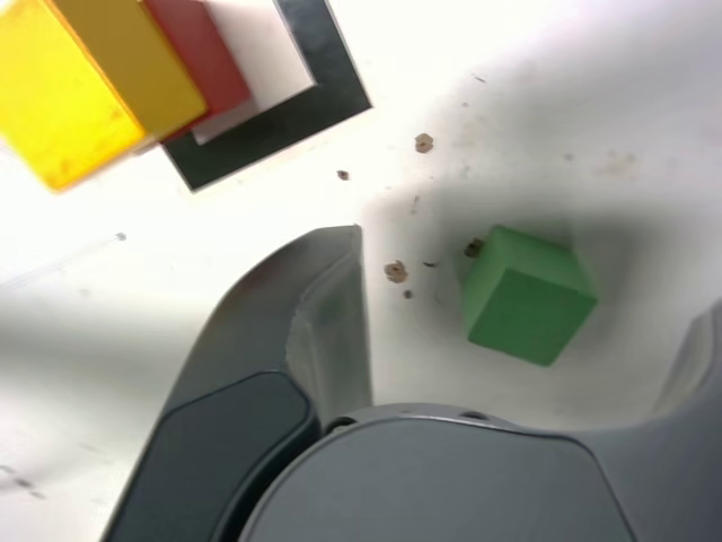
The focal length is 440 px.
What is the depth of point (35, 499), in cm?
39.5
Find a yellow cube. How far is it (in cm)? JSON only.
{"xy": [84, 79], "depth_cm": 11.6}
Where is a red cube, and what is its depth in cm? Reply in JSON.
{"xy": [203, 51], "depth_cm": 16.0}
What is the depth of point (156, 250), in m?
0.23
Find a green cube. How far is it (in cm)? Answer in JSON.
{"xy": [527, 297], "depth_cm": 17.4}
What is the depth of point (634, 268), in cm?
20.5
